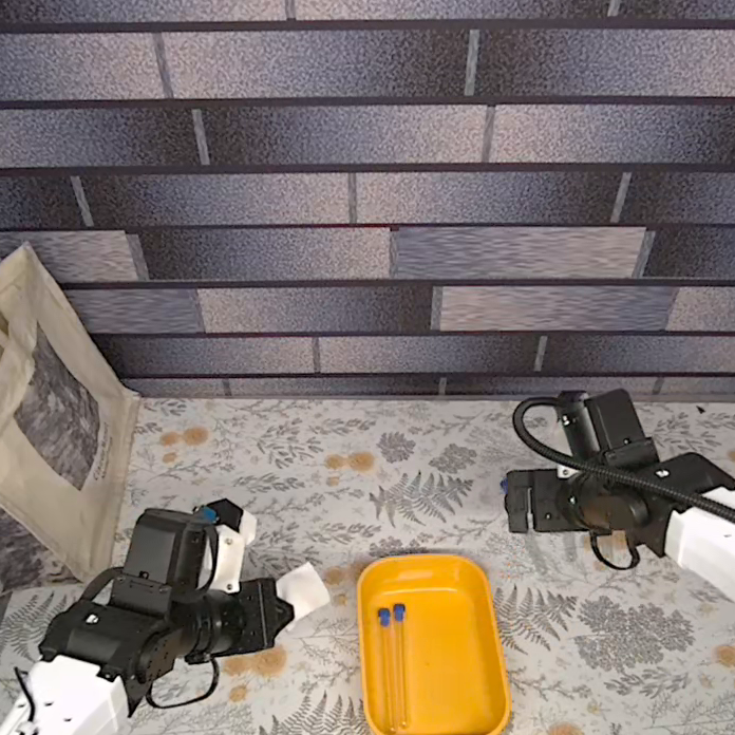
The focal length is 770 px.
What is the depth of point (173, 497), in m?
1.121
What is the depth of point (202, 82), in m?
0.893
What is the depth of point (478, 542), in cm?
106.5
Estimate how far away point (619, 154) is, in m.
0.970
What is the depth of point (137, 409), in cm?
123.2
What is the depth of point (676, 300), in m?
1.141
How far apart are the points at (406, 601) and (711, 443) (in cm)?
55.7
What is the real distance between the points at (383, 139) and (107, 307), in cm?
47.9
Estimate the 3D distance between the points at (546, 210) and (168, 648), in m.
0.762
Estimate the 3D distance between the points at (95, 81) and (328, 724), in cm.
80.0
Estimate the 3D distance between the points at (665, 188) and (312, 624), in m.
0.734
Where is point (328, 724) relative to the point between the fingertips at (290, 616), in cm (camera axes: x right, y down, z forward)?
3.4, 14.7, 9.8
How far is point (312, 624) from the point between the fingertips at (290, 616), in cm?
18.5
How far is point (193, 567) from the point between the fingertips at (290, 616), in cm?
18.8
